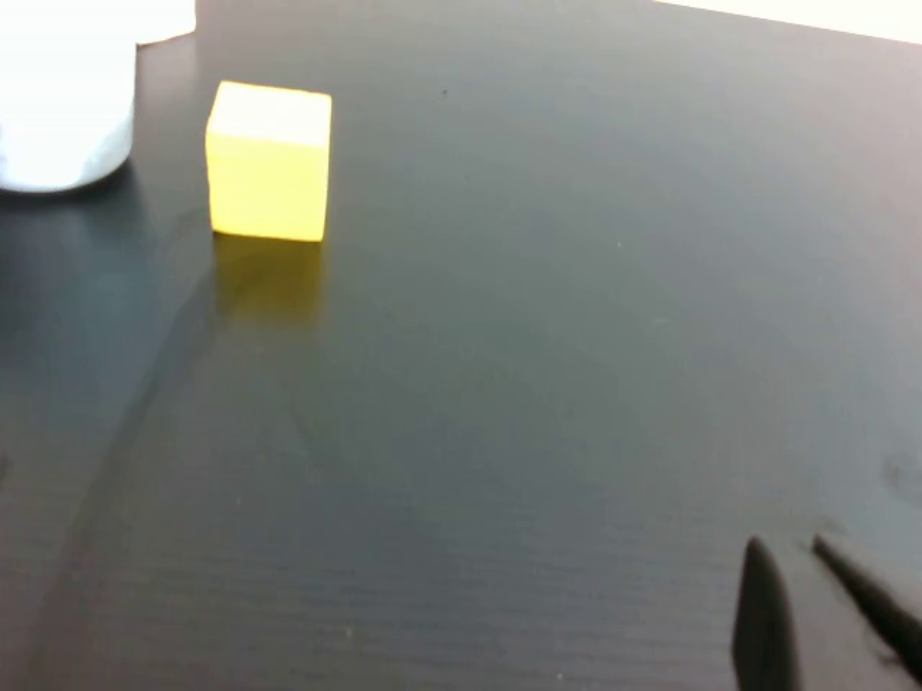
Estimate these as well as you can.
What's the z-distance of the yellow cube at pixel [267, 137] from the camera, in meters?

0.236

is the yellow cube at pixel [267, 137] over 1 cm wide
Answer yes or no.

yes

